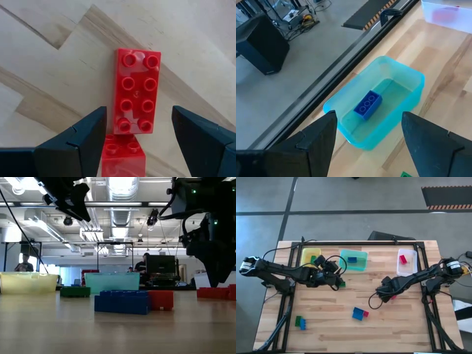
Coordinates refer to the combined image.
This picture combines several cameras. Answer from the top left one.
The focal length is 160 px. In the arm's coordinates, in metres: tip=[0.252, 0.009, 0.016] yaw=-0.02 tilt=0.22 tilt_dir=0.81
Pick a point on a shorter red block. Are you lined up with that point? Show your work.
Shorter red block: pixel (123, 157)
Going straight down, the gripper lands at: (140, 109)
Gap right in the picture ≈ -0.013 m
Gap up in the picture ≈ -0.031 m
Picture right, in the arm's axes = (cos(yaw), sin(yaw)) = (cos(-0.02), sin(-0.02)) = (1.000, -0.020)
Picture up, in the arm's axes = (-sin(yaw), cos(yaw)) = (0.020, 1.000)
Move = gap right × picture right + gap up × picture up = -0.013 × (1.000, -0.020) + (-0.031) × (0.020, 1.000) = (-0.014, -0.031) m
Goal = tip + move = (0.252, 0.009) + (-0.014, -0.031) = (0.238, -0.022) m
Length of the move = √((-0.014)² + (-0.031)²) = 0.034 m
Lined up (within 0.02 m)? 0.034 ≥ 0.02, so no
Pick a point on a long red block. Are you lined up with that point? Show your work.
Long red block: pixel (136, 91)
Going straight down, the gripper lands at: (140, 109)
Gap right in the picture ≈ -0.002 m
Gap up in the picture ≈ 0.014 m
Picture right, in the arm's axes = (cos(yaw), sin(yaw)) = (cos(-0.02), sin(-0.02)) = (1.000, -0.020)
Picture up, in the arm's axes = (-sin(yaw), cos(yaw)) = (0.020, 1.000)
Move = gap right × picture right + gap up × picture up = -0.002 × (1.000, -0.020) + 0.014 × (0.020, 1.000) = (-0.002, 0.014) m
Goal = tip + move = (0.252, 0.009) + (-0.002, 0.014) = (0.250, 0.023) m
Length of the move = √((-0.002)² + 0.014²) = 0.014 m
Lined up (within 0.02 m)? 0.014 < 0.02, so yes
